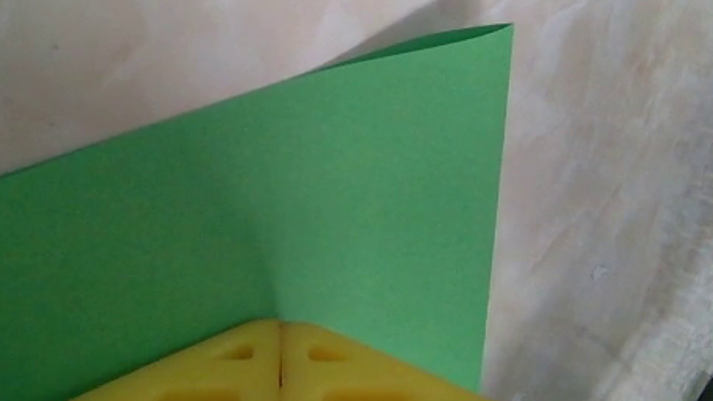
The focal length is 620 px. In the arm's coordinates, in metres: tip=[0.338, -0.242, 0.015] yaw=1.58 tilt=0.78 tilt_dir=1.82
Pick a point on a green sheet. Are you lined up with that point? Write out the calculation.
Green sheet: pixel (325, 198)
Spot straight below the gripper: (272, 349)
Gap right in the image ≈ 0.008 m
Gap up in the image ≈ 0.024 m
Image right, in the arm's axes = (cos(yaw), sin(yaw)) = (cos(1.58), sin(1.58)) = (-0.009, 1.000)
Image up, in the arm's axes = (-sin(yaw), cos(yaw)) = (-1.000, -0.009)
Move = gap right * image right + gap up * image up = 0.008 * (-0.009, 1.000) + 0.024 * (-1.000, -0.009) = (-0.024, 0.008) m
Goal = tip + move = (0.338, -0.242) + (-0.024, 0.008) = (0.314, -0.234) m
Length of the move = sqrt((-0.024)^2 + 0.008^2) = 0.025 m
Lined up (within 0.02 m)? 0.025 >= 0.02, so no
